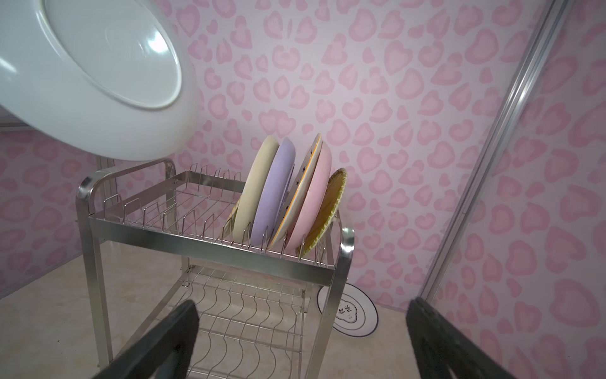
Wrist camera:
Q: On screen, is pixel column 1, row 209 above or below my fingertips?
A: Above
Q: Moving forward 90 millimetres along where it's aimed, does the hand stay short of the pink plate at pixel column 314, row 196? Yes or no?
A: Yes
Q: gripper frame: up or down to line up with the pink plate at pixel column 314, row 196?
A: Down
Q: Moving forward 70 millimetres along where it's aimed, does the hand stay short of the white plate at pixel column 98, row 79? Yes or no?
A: Yes
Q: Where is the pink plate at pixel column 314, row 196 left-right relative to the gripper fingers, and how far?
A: 2.2 centimetres to the right
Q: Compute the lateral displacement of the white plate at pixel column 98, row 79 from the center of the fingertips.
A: 16.0 centimetres to the left
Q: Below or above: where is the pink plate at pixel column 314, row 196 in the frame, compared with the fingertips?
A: Above
